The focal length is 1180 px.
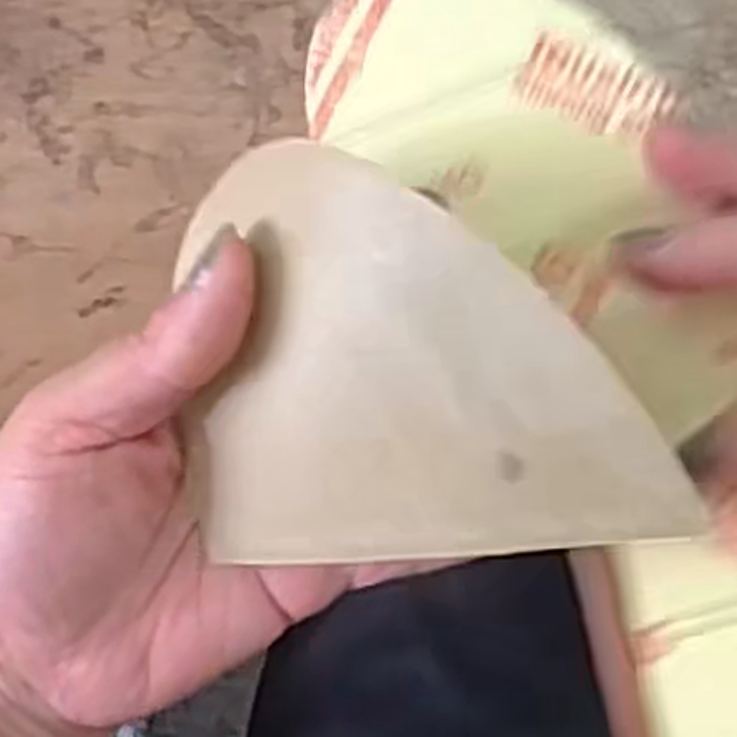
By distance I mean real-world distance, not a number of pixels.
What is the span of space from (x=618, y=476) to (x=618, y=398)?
15 mm

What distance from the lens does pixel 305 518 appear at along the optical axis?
0.26 metres

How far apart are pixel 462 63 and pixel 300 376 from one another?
8.9 centimetres

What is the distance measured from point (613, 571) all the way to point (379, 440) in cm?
5.7

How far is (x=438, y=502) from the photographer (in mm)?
243

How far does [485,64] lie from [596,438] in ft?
0.34

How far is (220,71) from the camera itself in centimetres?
41.2

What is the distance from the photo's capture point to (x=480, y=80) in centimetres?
28.1

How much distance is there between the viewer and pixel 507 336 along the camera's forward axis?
0.737 feet

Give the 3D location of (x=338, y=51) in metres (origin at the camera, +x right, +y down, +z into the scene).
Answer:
(-0.008, -0.078, 0.288)

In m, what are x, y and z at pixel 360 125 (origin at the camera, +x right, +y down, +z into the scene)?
(-0.002, -0.058, 0.281)

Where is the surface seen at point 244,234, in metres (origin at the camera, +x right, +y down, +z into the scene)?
(-0.027, -0.029, 0.252)

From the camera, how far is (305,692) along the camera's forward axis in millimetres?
554

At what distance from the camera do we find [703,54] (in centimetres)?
44.7

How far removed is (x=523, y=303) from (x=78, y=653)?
0.13 m

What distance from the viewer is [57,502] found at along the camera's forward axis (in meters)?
0.25

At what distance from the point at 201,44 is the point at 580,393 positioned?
0.25 m

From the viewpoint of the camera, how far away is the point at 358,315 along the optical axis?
0.24 metres
